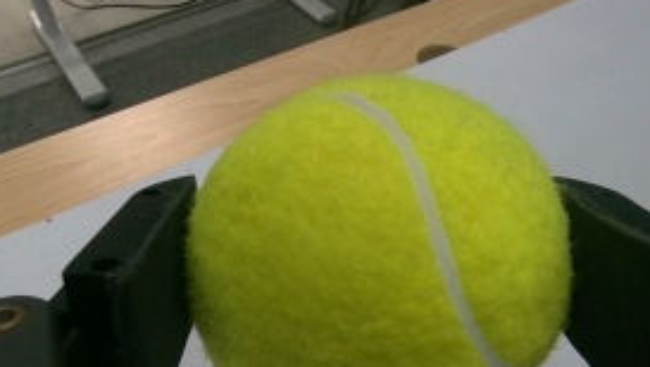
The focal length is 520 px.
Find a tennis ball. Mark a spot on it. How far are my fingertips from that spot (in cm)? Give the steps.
Where the fingertips would meet: at (360, 235), depth ≈ 10.8 cm
Tennis ball: at (377, 239), depth ≈ 5.9 cm
Ahead = object depth − fingertip depth = 5.9 − 10.8 = -4.9 cm
Right of the fingertips ≈ 0.0 cm
Down from the fingertips ≈ 0.3 cm
Total distance = √(ahead² + right² + down²) = √((-4.9)² + 0.0² + 0.3²) = 4.9 cm
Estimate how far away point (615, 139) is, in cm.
37.8
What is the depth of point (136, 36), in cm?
164.9
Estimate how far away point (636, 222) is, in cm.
8.3
